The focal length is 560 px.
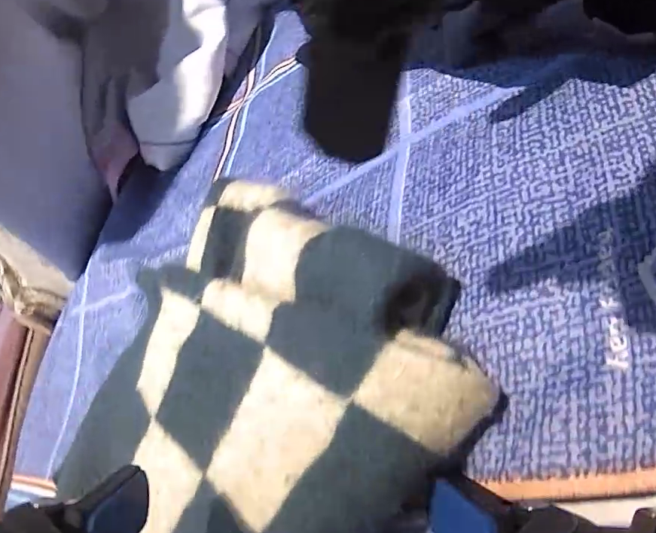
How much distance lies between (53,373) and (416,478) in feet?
1.38

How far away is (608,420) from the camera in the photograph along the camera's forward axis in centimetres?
11.3

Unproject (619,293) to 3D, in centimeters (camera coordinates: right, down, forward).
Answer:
(7.3, 0.5, 12.7)

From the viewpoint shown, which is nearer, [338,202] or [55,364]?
[338,202]

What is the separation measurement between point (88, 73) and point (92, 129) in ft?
0.17

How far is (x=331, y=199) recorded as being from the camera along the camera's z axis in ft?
0.82

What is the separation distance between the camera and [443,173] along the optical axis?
201 millimetres

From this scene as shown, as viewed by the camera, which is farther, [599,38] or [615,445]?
[599,38]

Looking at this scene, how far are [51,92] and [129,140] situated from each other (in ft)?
0.29

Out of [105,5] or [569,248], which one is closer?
[569,248]

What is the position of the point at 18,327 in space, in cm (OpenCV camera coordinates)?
(-60.4, 10.6, 97.7)

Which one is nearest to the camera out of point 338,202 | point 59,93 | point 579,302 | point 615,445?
point 615,445

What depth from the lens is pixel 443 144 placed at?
20.9 cm

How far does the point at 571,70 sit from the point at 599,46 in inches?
0.55

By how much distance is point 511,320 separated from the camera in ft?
0.49

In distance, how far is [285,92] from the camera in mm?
364

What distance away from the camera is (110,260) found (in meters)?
0.45

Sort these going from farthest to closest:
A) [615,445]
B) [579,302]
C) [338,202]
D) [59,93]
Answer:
[59,93] → [338,202] → [579,302] → [615,445]

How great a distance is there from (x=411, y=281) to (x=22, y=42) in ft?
1.31

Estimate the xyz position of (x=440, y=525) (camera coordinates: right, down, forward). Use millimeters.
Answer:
(26, 57, 116)

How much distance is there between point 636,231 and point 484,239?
5.1cm

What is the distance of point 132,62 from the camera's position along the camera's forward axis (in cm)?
46.5

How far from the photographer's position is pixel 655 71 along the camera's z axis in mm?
145
